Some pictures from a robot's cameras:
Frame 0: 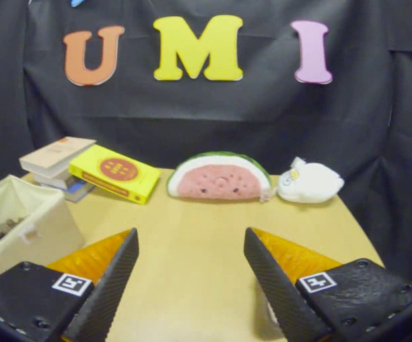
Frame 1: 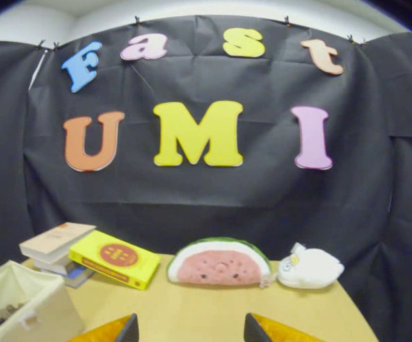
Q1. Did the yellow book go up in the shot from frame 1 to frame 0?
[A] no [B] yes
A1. [B] yes

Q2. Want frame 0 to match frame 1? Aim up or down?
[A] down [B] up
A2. [B] up

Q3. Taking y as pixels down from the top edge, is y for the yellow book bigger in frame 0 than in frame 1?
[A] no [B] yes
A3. [A] no

